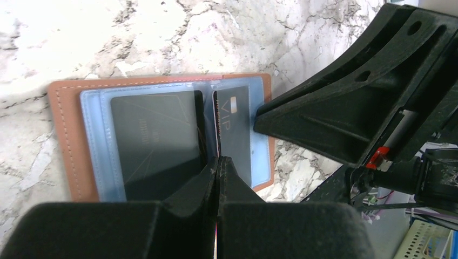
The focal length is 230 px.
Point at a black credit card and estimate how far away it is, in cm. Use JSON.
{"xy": [157, 118], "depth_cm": 14.1}
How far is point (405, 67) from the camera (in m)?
0.13
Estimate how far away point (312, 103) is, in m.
0.16
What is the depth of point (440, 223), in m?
0.61
